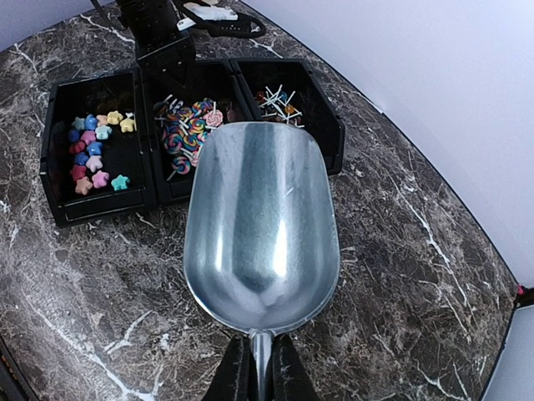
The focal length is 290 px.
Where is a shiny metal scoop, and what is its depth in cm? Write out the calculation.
Location: (262, 250)
Edge pixels: (183, 261), (339, 261)
Span in the image = 339 − 183 = 156 px
Real span ≈ 5.6 cm
Distance = focal length × real span / span in the image = 290 × 5.6 / 156 = 10.4 cm
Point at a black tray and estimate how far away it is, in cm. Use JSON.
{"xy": [215, 83], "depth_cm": 37.6}
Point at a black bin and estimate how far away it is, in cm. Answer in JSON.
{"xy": [106, 93], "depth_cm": 32.4}
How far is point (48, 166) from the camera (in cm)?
23.8
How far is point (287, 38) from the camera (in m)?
0.56
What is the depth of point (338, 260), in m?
0.10
